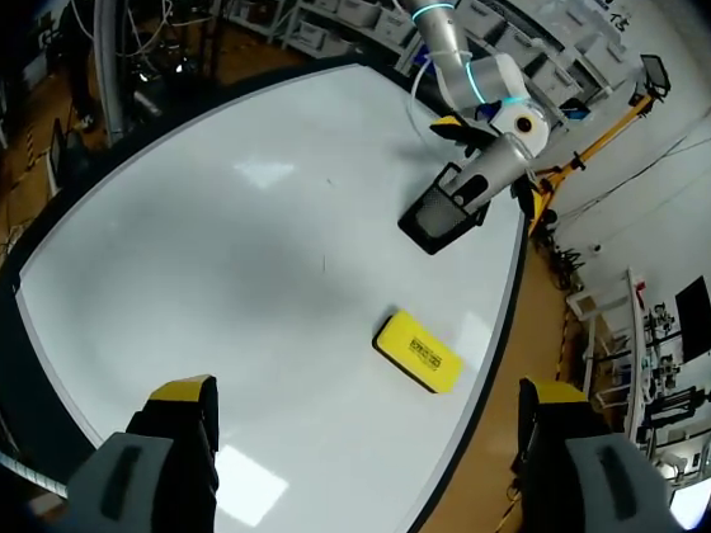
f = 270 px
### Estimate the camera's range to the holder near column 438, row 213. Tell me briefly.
Estimated at 325mm.

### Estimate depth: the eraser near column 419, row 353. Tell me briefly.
About 279mm from the camera.

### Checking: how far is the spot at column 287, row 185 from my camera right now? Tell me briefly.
Estimated at 334mm.

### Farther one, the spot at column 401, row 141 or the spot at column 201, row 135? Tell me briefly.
The spot at column 401, row 141 sits farther back.

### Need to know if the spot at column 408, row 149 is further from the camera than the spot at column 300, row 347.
yes

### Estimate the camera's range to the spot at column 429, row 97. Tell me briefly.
Roughly 631mm from the viewpoint.

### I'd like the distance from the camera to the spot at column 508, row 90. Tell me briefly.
Roughly 343mm from the viewpoint.

